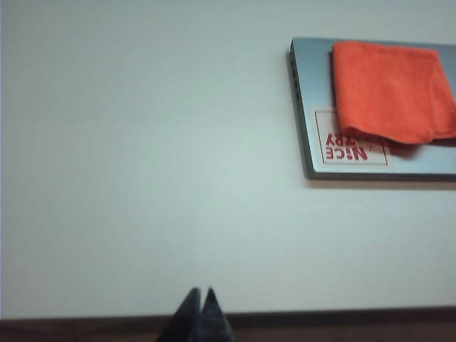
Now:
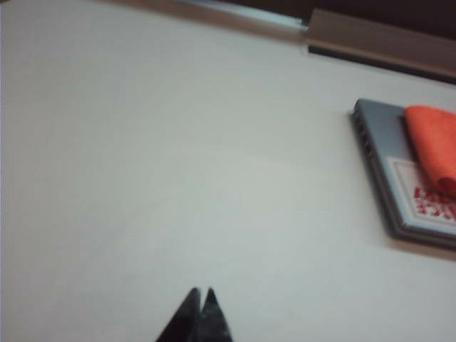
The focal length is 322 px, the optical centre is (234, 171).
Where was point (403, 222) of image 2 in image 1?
[314, 170]
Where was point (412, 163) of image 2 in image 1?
[331, 109]
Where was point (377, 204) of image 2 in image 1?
[301, 151]
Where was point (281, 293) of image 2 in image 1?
[225, 239]
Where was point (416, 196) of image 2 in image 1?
[328, 142]
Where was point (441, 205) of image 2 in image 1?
[346, 147]
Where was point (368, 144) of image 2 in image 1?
[298, 92]
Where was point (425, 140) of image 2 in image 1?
[342, 85]
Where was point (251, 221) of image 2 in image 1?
[201, 188]
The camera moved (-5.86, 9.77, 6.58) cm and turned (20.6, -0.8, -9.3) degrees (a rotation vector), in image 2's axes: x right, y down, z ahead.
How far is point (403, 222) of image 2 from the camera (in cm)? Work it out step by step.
In image 1: (314, 170)
Lens distortion: small
With the camera's turn undone = (314, 170) rotated by (-20.6, 0.8, 9.3) degrees = (314, 306)
Disparity in x = 314 - 403 = -89 px
Pixels from centre = 314 - 234 = 80 px
Depth = (focal length * move right - pixels from centre * move ahead) / disparity = (322 * (-5.86) - 80 * 6.58) / (-89) = (-1886.92 - 526.4) / (-89) = -2413.32 / (-89) = 27.1 cm
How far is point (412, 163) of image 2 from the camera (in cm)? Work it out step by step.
In image 1: (331, 109)
Lens distortion: small
With the camera's turn undone = (331, 109) rotated by (-20.6, 0.8, 9.3) degrees = (336, 243)
Disparity in y = 243 - 163 = 80 px
Pixels from centre = 243 - 171 = 72 px
Depth = (focal length * move down - pixels from centre * move ahead) / disparity = (322 * 9.77 - 72 * 6.58) / 80 = (3145.94 - 473.76) / 80 = 2672.18 / 80 = 33.4 cm
